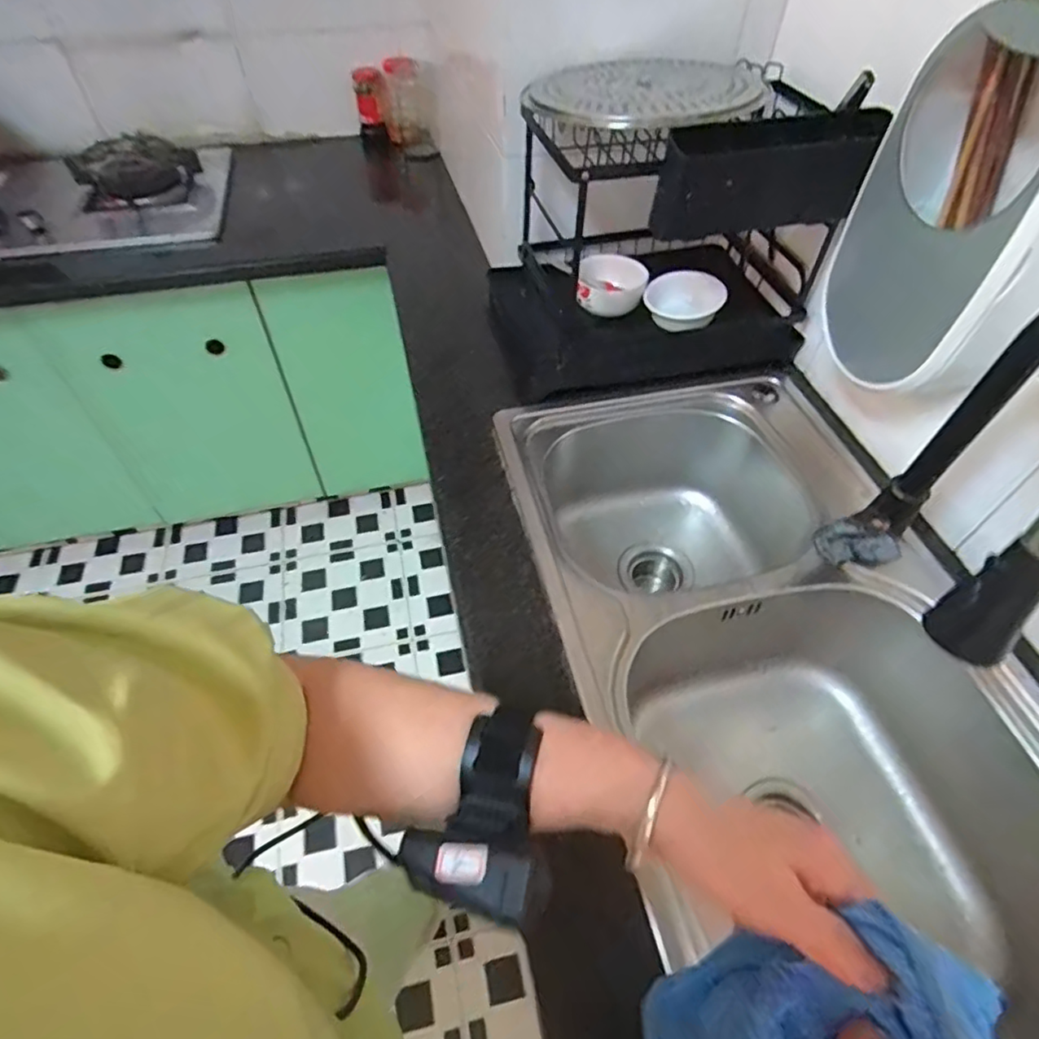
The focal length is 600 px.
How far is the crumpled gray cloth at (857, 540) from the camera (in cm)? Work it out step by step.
Endpoints: (813, 541), (900, 544)
Real size ≈ 8.7 cm
Apparent size = √((900 - 813)² + (544 - 541)²) = 87 px
Distance from the camera = focal length × real size / apparent size = 600 × 8.7 / 87 = 60.0 cm
